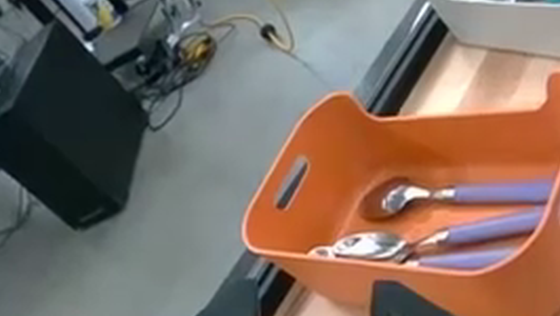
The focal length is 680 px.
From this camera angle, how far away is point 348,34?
2503mm

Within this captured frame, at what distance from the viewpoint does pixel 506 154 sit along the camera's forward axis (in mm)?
453

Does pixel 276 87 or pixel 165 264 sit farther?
pixel 276 87

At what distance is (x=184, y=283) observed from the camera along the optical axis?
203.1 cm

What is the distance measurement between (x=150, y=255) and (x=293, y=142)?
1.817 meters

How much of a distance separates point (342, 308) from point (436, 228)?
8.4 centimetres

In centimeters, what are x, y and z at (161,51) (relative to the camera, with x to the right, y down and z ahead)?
(-56.0, -49.6, 320.9)

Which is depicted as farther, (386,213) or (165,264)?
(165,264)

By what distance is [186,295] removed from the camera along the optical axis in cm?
198.5

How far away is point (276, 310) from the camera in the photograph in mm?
499

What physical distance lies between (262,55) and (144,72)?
0.719 metres

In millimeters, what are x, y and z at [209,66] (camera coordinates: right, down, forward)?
(-306, -392, 2957)

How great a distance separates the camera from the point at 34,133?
7.465ft

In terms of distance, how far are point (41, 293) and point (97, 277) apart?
29.9 cm

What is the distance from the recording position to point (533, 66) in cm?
52.5

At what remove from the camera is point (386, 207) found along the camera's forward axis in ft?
1.623

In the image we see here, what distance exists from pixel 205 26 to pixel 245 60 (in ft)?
1.865

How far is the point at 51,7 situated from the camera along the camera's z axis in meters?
3.595

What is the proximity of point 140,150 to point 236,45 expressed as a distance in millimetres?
619

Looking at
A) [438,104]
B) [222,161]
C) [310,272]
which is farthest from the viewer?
[222,161]

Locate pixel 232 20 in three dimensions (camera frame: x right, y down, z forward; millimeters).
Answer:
(-219, -626, 3141)

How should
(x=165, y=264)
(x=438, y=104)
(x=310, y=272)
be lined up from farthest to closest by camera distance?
(x=165, y=264)
(x=438, y=104)
(x=310, y=272)

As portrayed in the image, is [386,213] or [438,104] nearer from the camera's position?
[386,213]
